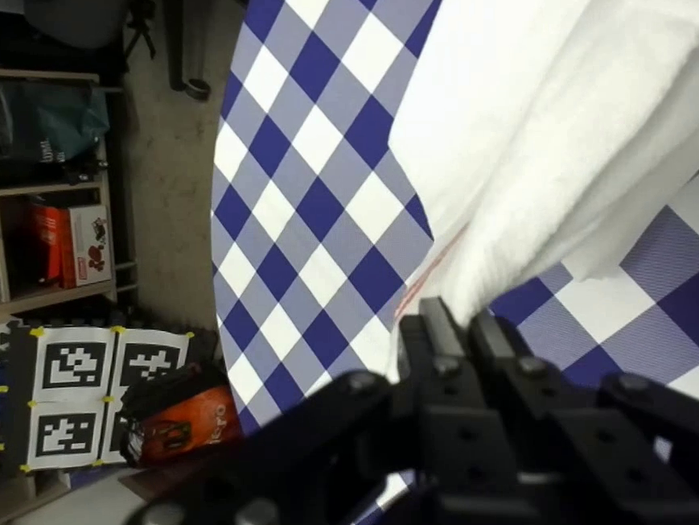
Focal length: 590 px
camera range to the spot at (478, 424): 10.1 centimetres
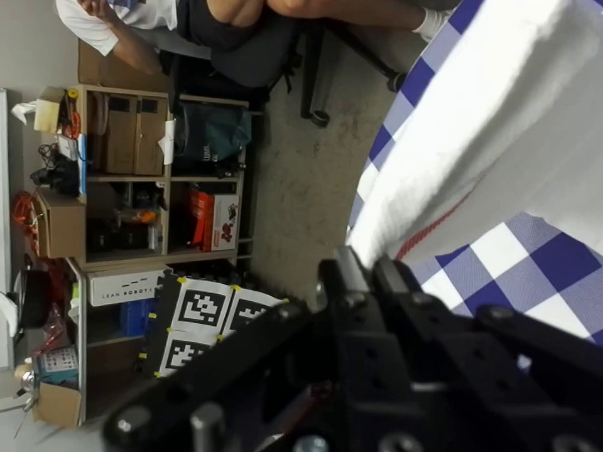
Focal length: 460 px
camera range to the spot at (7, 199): 182.0 centimetres
